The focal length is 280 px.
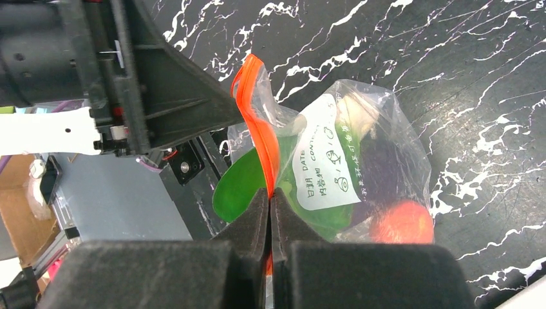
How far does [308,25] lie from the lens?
392 mm

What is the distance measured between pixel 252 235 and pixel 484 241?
334mm

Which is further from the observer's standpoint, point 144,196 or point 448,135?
point 144,196

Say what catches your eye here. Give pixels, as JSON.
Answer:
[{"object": "red-orange zipper", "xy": [263, 136]}, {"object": "dark eggplant", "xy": [382, 168]}]

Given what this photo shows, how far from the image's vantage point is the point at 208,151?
0.502 metres

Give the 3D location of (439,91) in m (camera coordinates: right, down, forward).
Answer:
(0.191, -0.076, 0.319)

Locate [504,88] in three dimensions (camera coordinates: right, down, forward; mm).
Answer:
(243, -72, 290)

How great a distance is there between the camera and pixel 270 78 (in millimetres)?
427

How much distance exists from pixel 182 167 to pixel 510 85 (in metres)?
0.490

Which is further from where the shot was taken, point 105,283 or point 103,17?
point 103,17

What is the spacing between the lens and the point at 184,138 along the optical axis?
19.2cm

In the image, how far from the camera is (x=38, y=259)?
2.848ft

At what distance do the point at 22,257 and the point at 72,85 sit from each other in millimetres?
1272

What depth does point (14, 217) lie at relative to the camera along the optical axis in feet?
3.484

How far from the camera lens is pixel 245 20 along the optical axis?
44.3 centimetres

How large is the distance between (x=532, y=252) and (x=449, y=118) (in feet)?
0.526

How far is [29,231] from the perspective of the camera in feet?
3.522

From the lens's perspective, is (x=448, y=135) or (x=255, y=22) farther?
(x=255, y=22)
